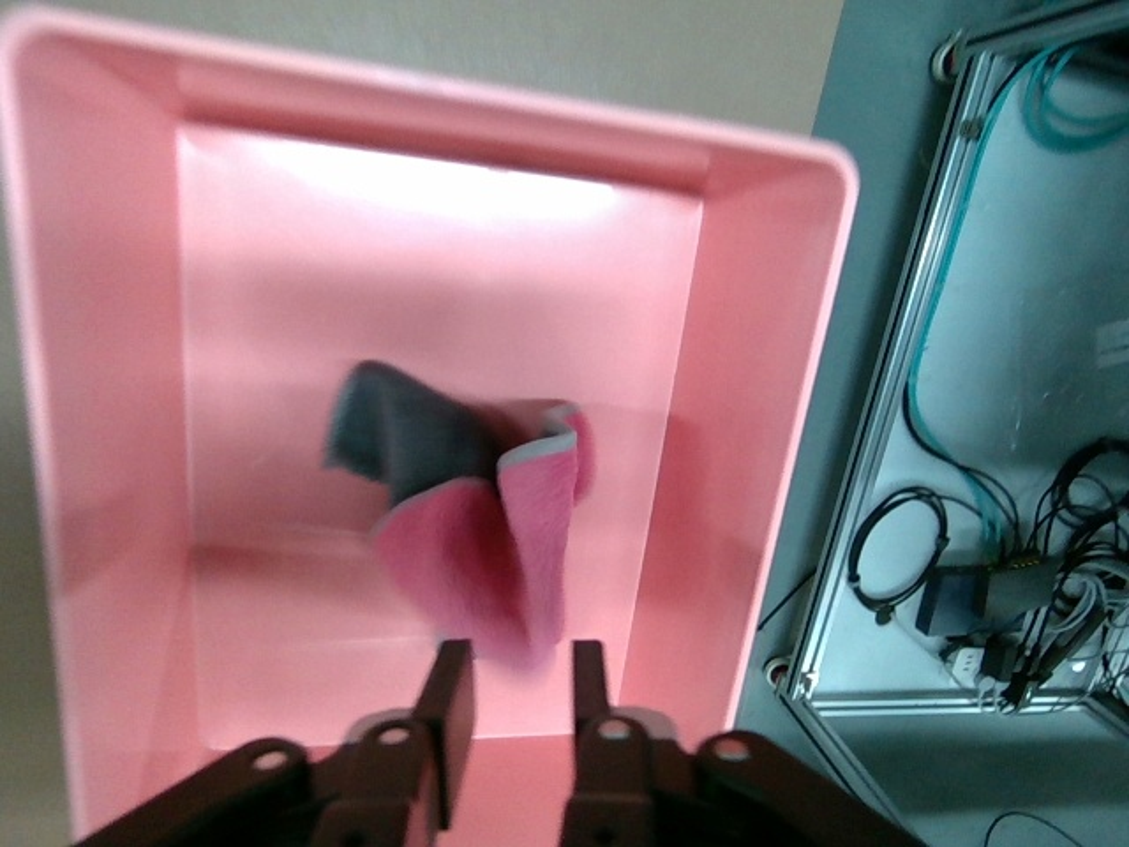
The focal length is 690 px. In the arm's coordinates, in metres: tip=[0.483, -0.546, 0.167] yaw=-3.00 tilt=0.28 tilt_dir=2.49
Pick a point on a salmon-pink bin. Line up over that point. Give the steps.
Salmon-pink bin: at (244, 221)
Spot straight below the gripper: (472, 450)
Gap right in the image ≈ -0.085 m
Gap up in the image ≈ 0.103 m
Image right, in the arm's axes = (cos(yaw), sin(yaw)) = (cos(-3.00), sin(-3.00)) = (-0.990, -0.141)
Image up, in the arm's axes = (-sin(yaw), cos(yaw)) = (0.141, -0.990)
Move = gap right · image right + gap up · image up = -0.085 · (-0.990, -0.141) + 0.103 · (0.141, -0.990) = (0.099, -0.090) m
Target = tip + move = (0.483, -0.546) + (0.099, -0.090) = (0.582, -0.636) m
Length of the move = √(0.099² + (-0.090)²) = 0.134 m
Lined up to begin with (within 0.02 m)? 0.134 ≥ 0.02, so no
